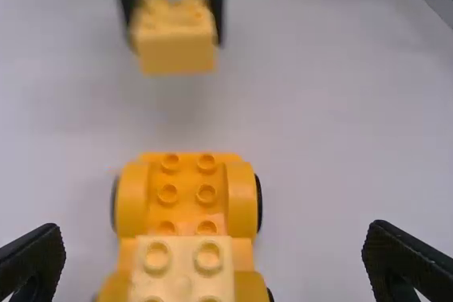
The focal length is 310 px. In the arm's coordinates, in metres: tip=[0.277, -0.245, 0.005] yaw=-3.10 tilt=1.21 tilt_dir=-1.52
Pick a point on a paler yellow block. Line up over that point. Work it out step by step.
Paler yellow block: pixel (183, 275)
Where the gripper would land: (215, 250)
Gap right in the image ≈ -0.010 m
Gap up in the image ≈ -0.008 m
Image right, in the arm's axes = (cos(yaw), sin(yaw)) = (cos(-3.10), sin(-3.10)) = (-0.999, -0.042)
Image up, in the arm's axes = (-sin(yaw), cos(yaw)) = (0.042, -0.999)
Move = gap right × image right + gap up × image up = -0.010 × (-0.999, -0.042) + (-0.008) × (0.042, -0.999) = (0.010, 0.008) m
Target = tip + move = (0.277, -0.245) + (0.010, 0.008) = (0.287, -0.237) m
Length of the move = √(0.010² + 0.008²) = 0.013 m
Lined up already (within 0.02 m)? 0.013 < 0.02, so yes
